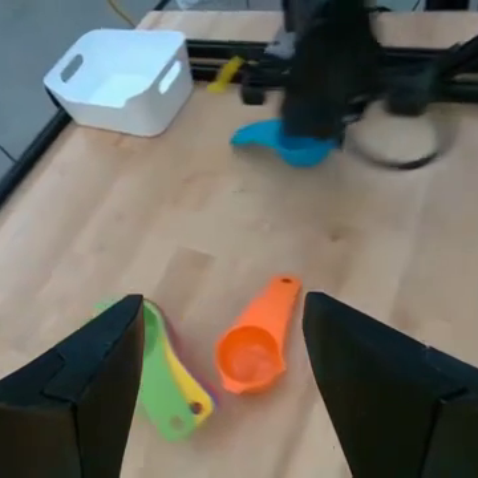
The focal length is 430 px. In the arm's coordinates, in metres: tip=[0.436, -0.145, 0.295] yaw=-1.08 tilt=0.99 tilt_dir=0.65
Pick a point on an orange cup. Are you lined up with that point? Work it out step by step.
Orange cup: at (248, 347)
Spot straight below the gripper: (291, 477)
Gap right in the image ~ -0.025 m
Gap up in the image ~ 0.110 m
Image right, in the arm's axes = (cos(yaw), sin(yaw)) = (cos(-1.08), sin(-1.08)) = (0.471, -0.882)
Image up, in the arm's axes = (-sin(yaw), cos(yaw)) = (0.882, 0.471)
Move = gap right * image right + gap up * image up = -0.025 * (0.471, -0.882) + 0.110 * (0.882, 0.471) = (0.085, 0.074) m
New position = tip + move = (0.436, -0.145) + (0.085, 0.074) = (0.521, -0.071) m
Distance to move = sqrt(0.085**2 + 0.074**2) = 0.113 m
Lined up (within 0.02 m)? 0.113 >= 0.02, so no
